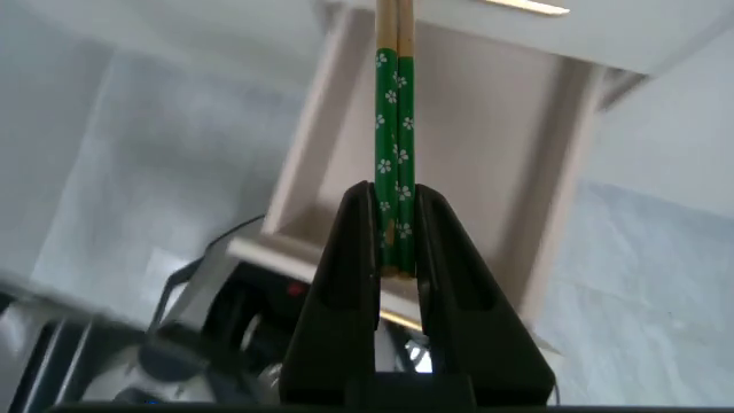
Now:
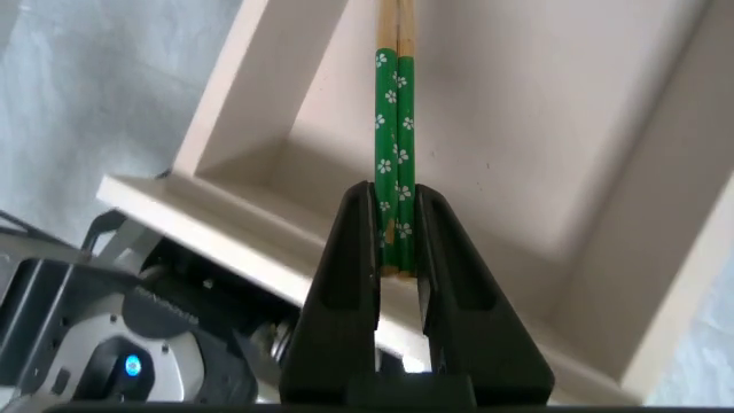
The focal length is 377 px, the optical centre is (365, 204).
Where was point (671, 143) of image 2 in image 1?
[543, 186]
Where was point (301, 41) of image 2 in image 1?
[323, 149]
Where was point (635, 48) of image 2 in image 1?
[525, 128]
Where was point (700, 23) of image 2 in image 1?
[555, 113]
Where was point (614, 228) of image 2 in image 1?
[523, 238]
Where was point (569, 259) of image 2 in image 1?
[505, 261]
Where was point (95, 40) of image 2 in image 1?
[148, 141]
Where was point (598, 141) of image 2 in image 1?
[512, 186]
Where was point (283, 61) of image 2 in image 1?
[315, 163]
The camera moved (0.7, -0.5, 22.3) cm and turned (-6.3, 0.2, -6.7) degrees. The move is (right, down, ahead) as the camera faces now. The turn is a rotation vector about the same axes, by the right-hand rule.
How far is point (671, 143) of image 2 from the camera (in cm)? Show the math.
In image 1: (543, 186)
Lens distortion: small
With the camera's turn undone = (543, 186) rotated by (6.3, -0.2, 6.7) degrees = (546, 165)
Disparity in x = 546 - 671 = -125 px
Pixels from centre = 546 - 365 = 181 px
Depth = (focal length × move right - pixels from centre × move ahead) / disparity = (377 × 0.7 - 181 × 22.3) / (-125) = (263.9 - 4036.3) / (-125) = -3772.4 / (-125) = 30.2 cm
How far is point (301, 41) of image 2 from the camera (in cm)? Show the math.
In image 1: (323, 149)
Lens distortion: small
With the camera's turn undone = (323, 149) rotated by (6.3, -0.2, 6.7) degrees = (330, 101)
Disparity in y = 101 - 41 = 60 px
Pixels from centre = 101 - 204 = -103 px
Depth = (focal length × move down - pixels from centre × move ahead) / disparity = (377 × (-0.5) - (-103) × 22.3) / 60 = (-188.5 - (-2296.9)) / 60 = 2108.4 / 60 = 35.1 cm
